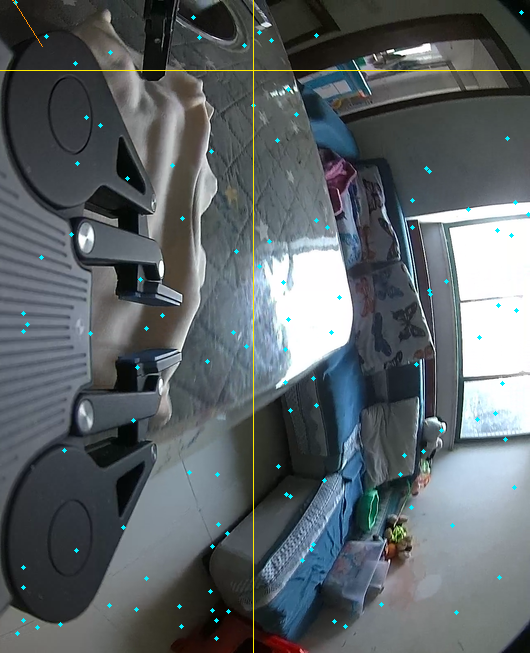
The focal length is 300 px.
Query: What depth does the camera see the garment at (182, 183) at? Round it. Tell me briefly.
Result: That's 0.2 m.
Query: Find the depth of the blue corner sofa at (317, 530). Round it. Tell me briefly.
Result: It's about 1.1 m away.
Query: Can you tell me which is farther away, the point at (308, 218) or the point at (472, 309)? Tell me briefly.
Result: That would be the point at (472, 309).
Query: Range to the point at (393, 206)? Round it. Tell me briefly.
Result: Its depth is about 1.6 m.
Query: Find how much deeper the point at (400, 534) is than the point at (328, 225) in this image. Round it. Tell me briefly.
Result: 0.9 m, approximately.
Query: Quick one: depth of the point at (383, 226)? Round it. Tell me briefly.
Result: Close to 1.6 m.
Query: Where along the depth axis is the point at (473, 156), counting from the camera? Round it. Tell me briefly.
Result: Close to 1.3 m.
